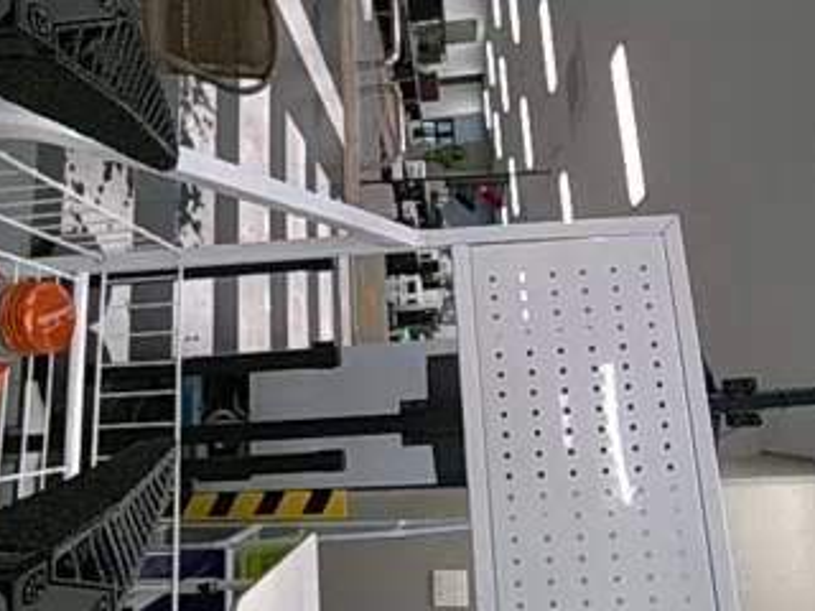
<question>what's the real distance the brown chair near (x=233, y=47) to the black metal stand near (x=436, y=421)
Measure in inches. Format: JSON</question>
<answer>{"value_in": 51.8}</answer>
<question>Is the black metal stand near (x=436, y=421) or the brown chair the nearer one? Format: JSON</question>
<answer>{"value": "black metal stand"}</answer>
